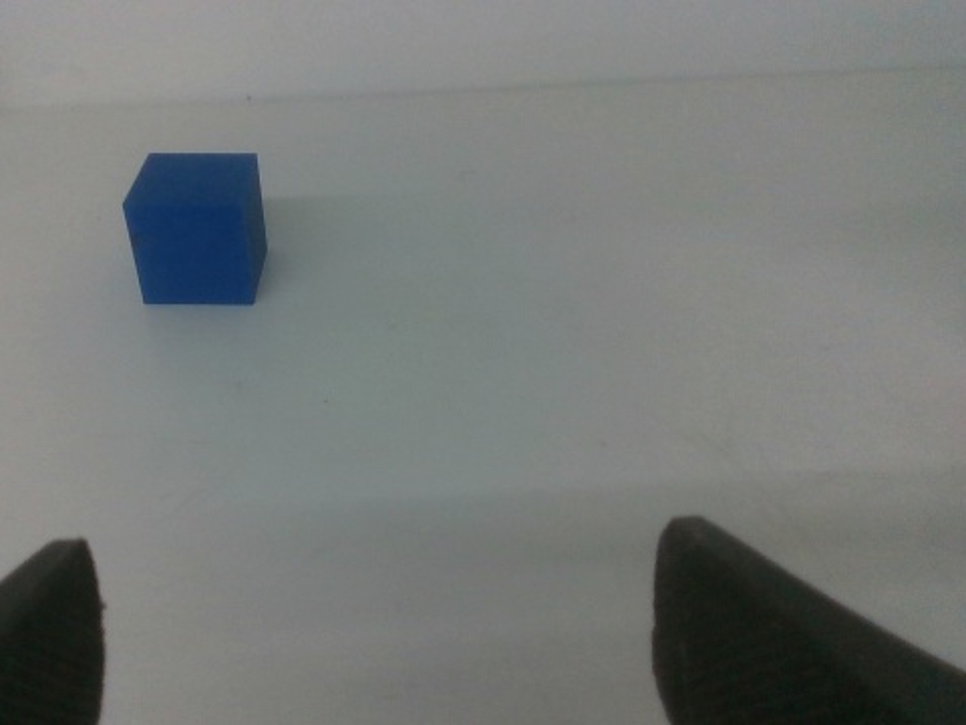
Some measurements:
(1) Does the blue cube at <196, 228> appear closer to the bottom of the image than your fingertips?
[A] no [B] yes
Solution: A
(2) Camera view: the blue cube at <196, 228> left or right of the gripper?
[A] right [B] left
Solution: B
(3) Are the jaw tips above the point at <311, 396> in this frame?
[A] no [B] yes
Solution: A
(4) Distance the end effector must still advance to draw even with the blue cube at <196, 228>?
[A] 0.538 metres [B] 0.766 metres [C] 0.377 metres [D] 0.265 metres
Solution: D
